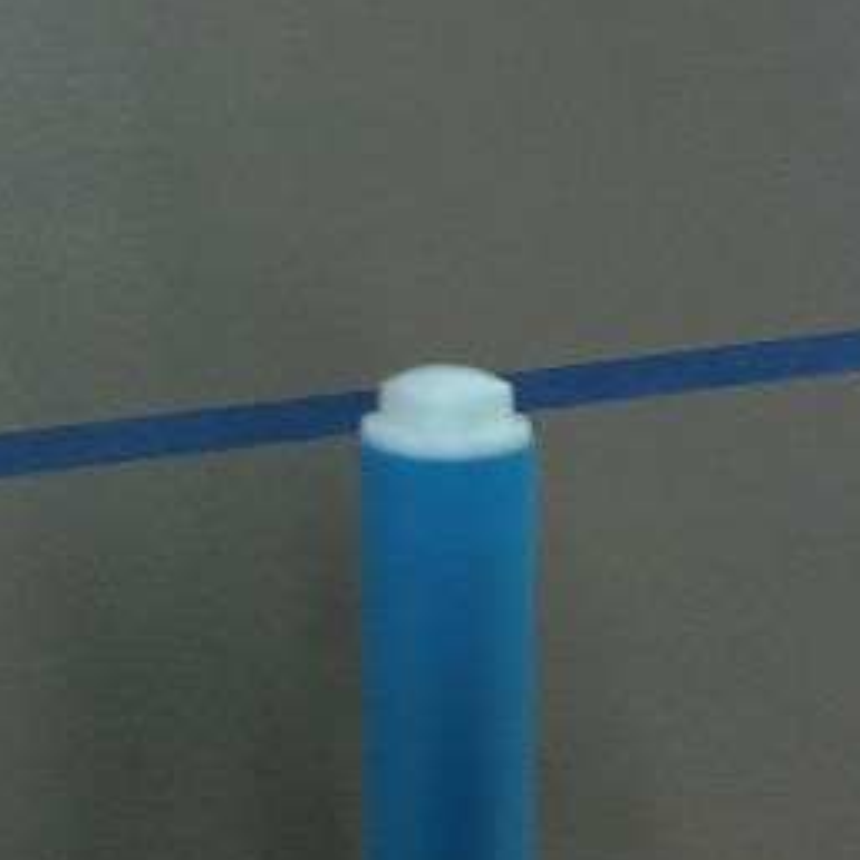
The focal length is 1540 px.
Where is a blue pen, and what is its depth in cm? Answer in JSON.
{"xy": [446, 443], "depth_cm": 19.6}
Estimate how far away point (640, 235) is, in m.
0.372
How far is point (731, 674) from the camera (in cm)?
32.0
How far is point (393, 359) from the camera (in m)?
0.350
